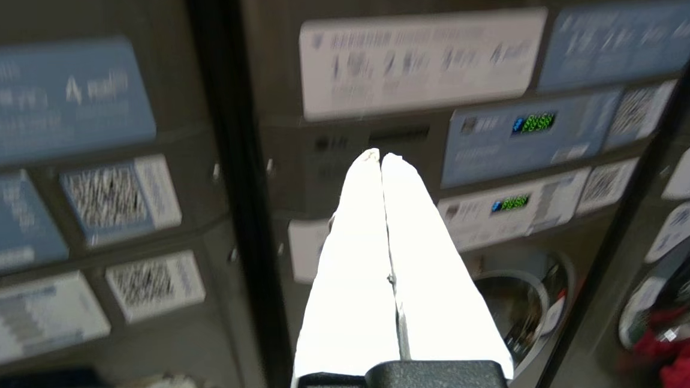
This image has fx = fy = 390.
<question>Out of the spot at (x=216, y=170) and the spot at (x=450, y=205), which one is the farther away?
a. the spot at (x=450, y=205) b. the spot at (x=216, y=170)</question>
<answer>a.</answer>
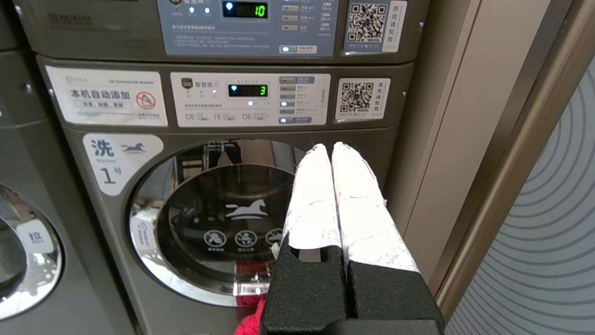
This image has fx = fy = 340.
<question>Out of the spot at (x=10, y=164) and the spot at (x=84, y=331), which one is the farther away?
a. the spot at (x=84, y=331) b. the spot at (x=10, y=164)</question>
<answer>a.</answer>
